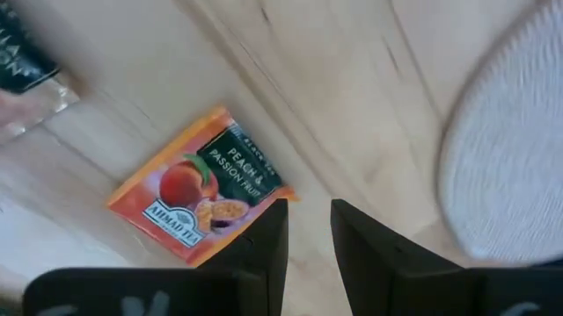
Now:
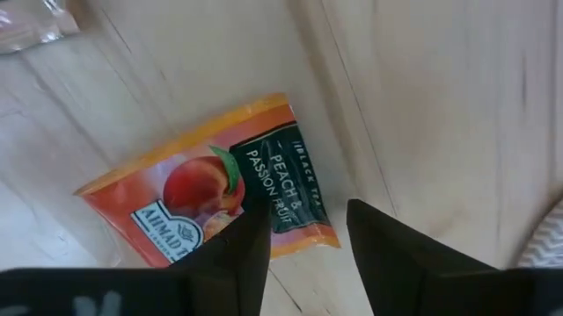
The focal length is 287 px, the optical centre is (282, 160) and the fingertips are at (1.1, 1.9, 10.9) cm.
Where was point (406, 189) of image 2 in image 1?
[337, 146]
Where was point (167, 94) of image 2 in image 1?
[148, 124]
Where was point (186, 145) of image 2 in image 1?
[167, 156]
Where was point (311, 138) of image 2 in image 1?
[253, 126]
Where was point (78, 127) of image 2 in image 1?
[90, 163]
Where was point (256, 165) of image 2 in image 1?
[219, 160]
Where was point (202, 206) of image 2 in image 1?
[190, 197]
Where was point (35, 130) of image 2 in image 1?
[61, 172]
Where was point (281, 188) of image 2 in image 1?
[243, 172]
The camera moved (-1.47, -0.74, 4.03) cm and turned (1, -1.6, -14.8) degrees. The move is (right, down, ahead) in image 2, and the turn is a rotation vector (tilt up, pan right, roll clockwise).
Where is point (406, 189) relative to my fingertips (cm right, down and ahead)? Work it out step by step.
Match in image 1: (337, 146)
Lens distortion: small
With the camera's turn undone = (337, 146) rotated by (-1, 1.6, 14.8) degrees = (346, 167)
Parallax in x = 346 - 406 = -60 px
Pixels from centre = 346 - 282 = 64 px
Depth = (focal length · move right - pixels from centre · move ahead) / parallax = (287 · (-1.47) - 64 · 4.03) / (-60) = (-421.89 - 257.92) / (-60) = -679.81 / (-60) = 11.3 cm
Right of the camera = (x - centre x) · depth / focal length = (406 - 282) · 11.3 / 287 = 4.9 cm
Down from the camera = (y - centre y) · depth / focal length = (189 - 160) · 11.3 / 287 = 1.1 cm
Offset = (right, down, depth) - fingertips = (4.9, 1.1, 11.3) - (1.1, 1.9, 10.9) = (3.8, -0.8, 0.4) cm
Between the fingers? maybe
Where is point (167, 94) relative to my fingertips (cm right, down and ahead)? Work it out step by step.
Match in image 1: (148, 124)
Lens distortion: small
With the camera's turn undone = (148, 124) rotated by (-1, 1.6, 14.8) degrees = (171, 98)
Parallax in x = 171 - 167 = 4 px, too small to triangulate
Estimated depth ≈ 9.2 cm
Right of the camera = (x - centre x) · depth / focal length = (167 - 282) · 9.2 / 287 = -3.7 cm
Down from the camera = (y - centre y) · depth / focal length = (94 - 160) · 9.2 / 287 = -2.1 cm
Offset = (right, down, depth) - fingertips = (-3.7, -2.1, 9.2) - (1.1, 1.9, 10.9) = (-4.8, -4.0, -1.7) cm
Between the fingers? no
